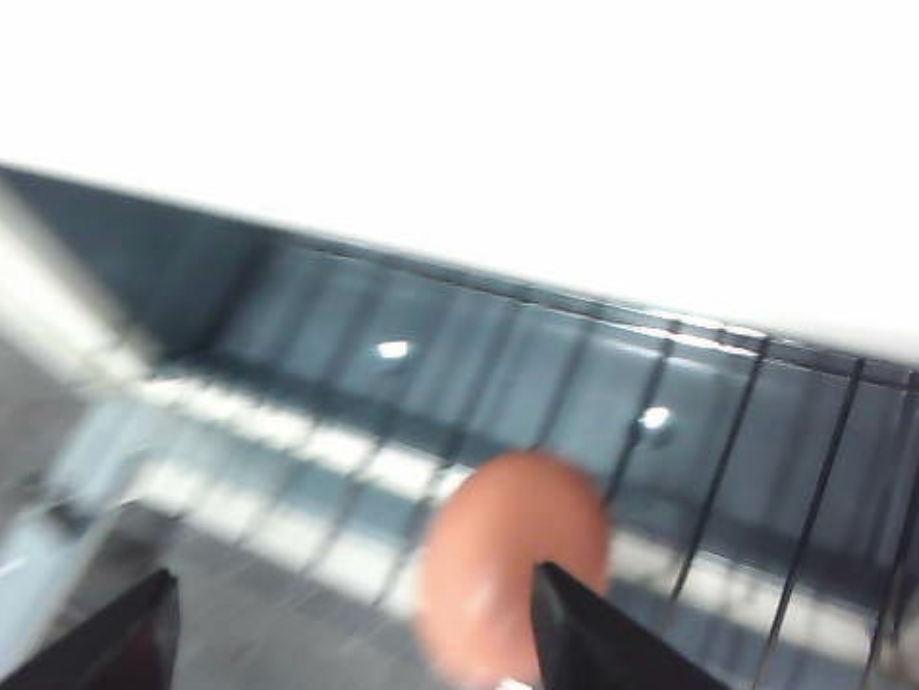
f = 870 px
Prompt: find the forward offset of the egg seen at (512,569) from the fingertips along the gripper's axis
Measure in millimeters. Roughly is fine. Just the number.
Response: 75

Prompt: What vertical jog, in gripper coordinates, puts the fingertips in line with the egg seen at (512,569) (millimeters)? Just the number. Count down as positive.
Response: 44

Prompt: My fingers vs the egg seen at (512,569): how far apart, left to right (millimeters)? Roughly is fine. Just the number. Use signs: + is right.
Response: 37

